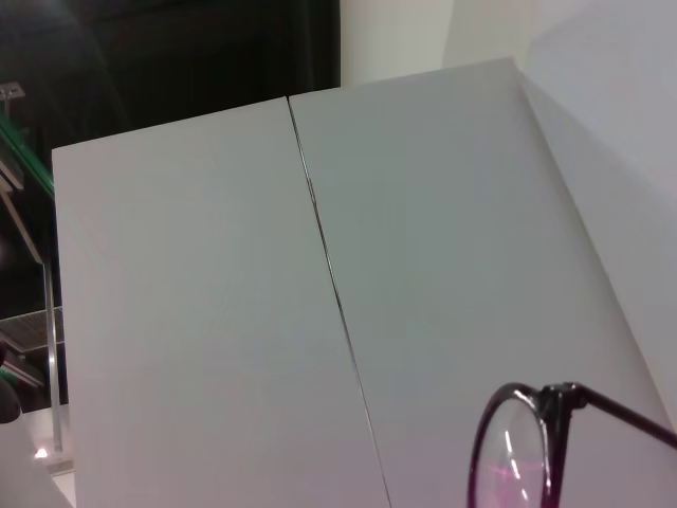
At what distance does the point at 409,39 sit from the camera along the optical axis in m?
1.51

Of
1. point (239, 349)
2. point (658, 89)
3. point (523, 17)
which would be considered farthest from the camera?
point (523, 17)

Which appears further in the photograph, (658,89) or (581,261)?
(581,261)

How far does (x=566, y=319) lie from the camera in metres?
0.85

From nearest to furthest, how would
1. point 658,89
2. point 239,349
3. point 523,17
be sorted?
1. point 658,89
2. point 239,349
3. point 523,17

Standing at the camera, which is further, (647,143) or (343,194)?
(343,194)

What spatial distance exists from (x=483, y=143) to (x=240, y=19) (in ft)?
6.80

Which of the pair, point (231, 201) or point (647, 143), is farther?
point (231, 201)

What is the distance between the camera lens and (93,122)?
3.04 m

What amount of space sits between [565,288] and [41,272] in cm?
296.8

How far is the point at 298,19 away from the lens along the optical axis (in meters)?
2.55

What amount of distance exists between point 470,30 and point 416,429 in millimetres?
731

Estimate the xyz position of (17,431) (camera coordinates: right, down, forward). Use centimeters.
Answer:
(-22.2, 11.8, 43.7)

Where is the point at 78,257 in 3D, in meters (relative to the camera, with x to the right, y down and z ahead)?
(-0.359, 0.002, 0.869)

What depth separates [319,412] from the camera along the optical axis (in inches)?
31.33

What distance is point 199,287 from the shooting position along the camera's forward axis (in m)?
0.85

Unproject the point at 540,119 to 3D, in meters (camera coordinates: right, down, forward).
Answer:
(0.291, -0.206, 0.964)

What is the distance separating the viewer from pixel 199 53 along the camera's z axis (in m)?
2.83

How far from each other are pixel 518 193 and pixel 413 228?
16.2 cm

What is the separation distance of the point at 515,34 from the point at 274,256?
20.02 inches

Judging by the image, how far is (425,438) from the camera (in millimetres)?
790

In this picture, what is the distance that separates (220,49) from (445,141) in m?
2.15

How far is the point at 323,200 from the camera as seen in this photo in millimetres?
897
